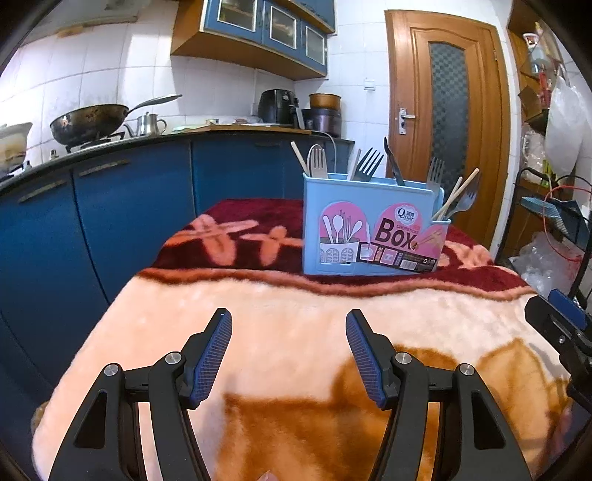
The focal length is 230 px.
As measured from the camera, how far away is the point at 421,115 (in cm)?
106.2

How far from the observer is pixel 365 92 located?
1260 millimetres

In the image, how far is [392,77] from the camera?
3.453ft

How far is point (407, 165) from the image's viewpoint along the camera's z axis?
4.110ft

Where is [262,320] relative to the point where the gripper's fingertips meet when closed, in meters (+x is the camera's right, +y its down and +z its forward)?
(-0.024, 0.022, 0.057)

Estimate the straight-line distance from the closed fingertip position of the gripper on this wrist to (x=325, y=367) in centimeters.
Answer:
5.5

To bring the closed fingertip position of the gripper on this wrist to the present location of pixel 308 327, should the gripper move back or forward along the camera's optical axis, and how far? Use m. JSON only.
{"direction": "forward", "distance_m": 0.051}

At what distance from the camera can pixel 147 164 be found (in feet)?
1.694

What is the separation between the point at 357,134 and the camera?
144.0 centimetres

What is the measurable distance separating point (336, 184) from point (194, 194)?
1.982ft

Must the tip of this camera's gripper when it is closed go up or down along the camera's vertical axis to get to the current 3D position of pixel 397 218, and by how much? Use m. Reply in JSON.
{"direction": "up", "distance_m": 0.072}

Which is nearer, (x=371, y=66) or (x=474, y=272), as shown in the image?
(x=474, y=272)

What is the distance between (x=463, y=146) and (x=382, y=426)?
61.78 inches

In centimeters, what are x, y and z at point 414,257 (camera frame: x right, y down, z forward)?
(15.1, 0.5, 25.1)

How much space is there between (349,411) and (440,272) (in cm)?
23.3

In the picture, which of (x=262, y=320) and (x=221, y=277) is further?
(x=221, y=277)

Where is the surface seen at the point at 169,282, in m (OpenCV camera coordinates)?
(-0.136, 0.033, 0.229)

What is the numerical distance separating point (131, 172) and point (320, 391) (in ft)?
2.147

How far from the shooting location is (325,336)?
17.3cm

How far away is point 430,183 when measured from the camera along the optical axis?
10.15 inches

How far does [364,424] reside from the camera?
0.104 m

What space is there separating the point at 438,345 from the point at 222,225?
36.2cm

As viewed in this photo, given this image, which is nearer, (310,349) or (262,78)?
(310,349)

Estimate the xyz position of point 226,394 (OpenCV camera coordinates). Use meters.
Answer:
(-0.042, 0.092, 0.124)

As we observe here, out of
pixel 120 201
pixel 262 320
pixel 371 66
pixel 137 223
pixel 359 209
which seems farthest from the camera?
pixel 371 66

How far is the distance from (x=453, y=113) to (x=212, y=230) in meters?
1.528

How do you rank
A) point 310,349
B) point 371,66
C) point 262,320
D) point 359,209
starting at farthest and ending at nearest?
point 371,66 > point 359,209 > point 262,320 > point 310,349
